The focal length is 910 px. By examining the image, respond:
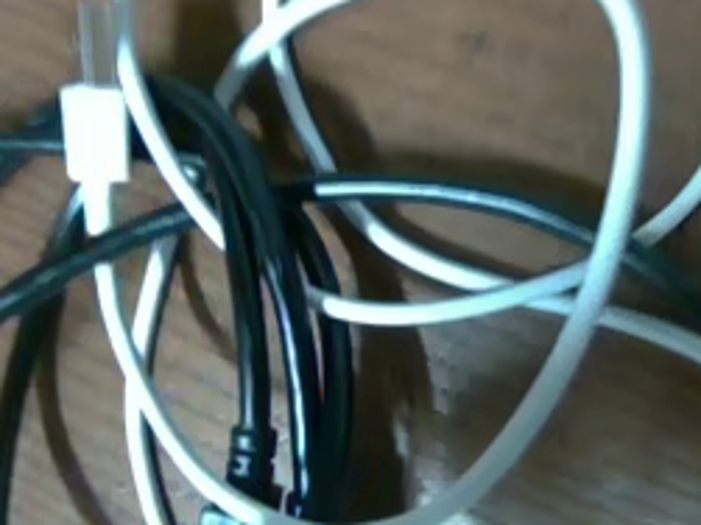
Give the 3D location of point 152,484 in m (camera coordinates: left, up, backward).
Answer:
(0.033, -0.037, -0.157)

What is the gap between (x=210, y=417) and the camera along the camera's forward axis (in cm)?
15.4

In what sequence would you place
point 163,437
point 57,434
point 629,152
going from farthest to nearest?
point 57,434, point 163,437, point 629,152

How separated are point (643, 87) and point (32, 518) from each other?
0.420 feet

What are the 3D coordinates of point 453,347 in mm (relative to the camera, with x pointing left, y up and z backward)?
(-16, -13, -137)

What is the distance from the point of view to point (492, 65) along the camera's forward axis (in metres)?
0.137

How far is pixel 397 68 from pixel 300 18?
0.018m

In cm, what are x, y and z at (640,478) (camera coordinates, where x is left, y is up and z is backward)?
(-4.1, -3.1, -12.3)

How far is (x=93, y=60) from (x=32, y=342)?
0.054 metres

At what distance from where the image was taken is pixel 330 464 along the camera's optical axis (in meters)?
0.131

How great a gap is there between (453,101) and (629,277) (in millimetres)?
38

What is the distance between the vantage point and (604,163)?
0.129 meters

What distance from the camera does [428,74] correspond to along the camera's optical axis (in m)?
0.142

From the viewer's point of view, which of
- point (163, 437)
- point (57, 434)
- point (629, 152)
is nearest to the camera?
point (629, 152)

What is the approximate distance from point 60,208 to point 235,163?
48 mm

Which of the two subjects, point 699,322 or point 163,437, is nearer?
point 699,322

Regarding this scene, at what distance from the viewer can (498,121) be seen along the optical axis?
137 mm

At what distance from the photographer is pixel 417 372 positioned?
5.47 inches

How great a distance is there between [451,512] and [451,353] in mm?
24

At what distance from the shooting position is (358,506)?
0.465 ft

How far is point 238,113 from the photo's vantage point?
0.512 feet

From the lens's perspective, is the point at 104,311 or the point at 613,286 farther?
the point at 104,311
